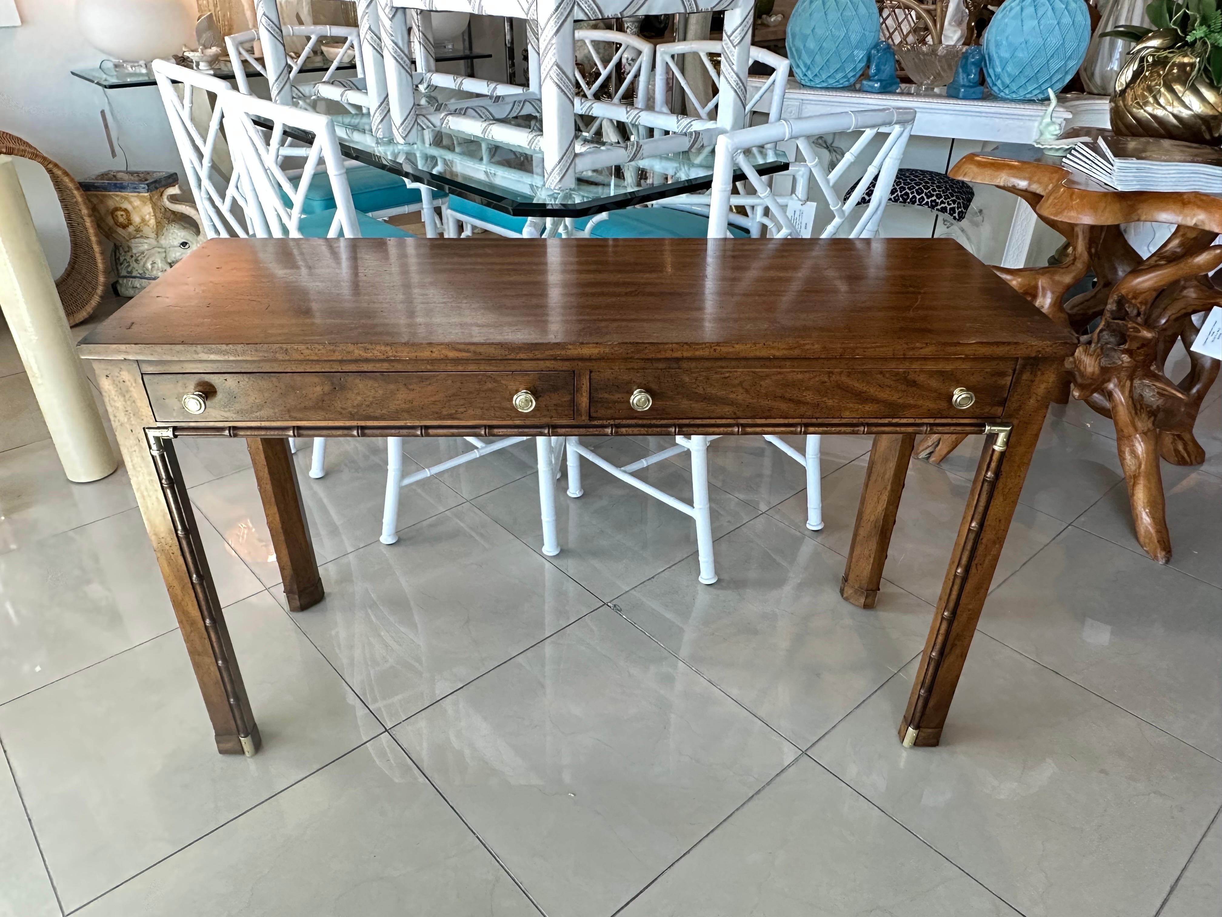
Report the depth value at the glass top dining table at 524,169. 230 centimeters
